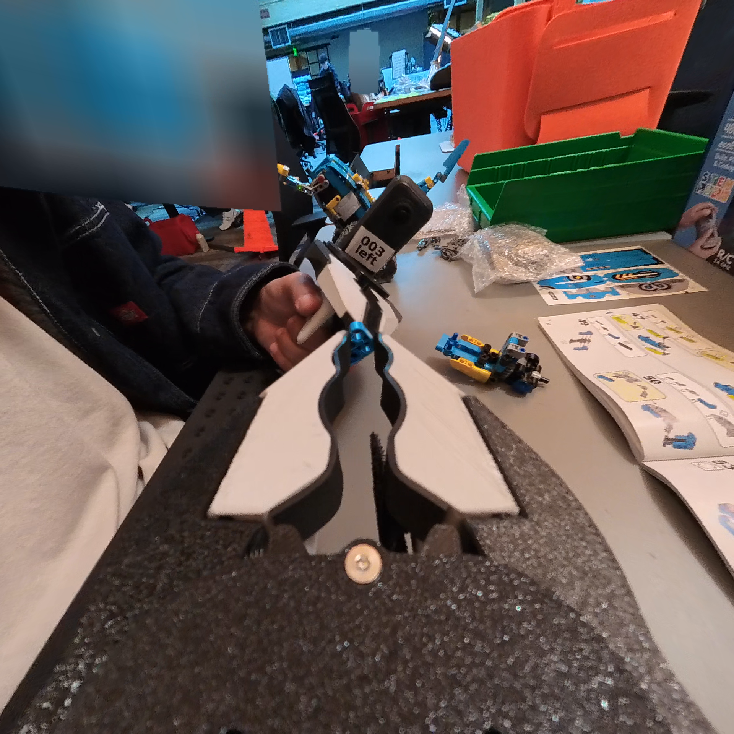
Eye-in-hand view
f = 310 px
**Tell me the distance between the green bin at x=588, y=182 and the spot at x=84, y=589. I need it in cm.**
65.4cm

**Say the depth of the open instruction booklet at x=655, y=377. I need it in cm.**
25.4cm

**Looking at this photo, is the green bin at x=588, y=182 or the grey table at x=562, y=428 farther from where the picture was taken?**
The green bin

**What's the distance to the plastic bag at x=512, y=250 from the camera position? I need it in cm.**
39.6cm

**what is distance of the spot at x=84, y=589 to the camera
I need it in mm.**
191mm

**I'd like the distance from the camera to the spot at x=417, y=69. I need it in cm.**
437.7cm

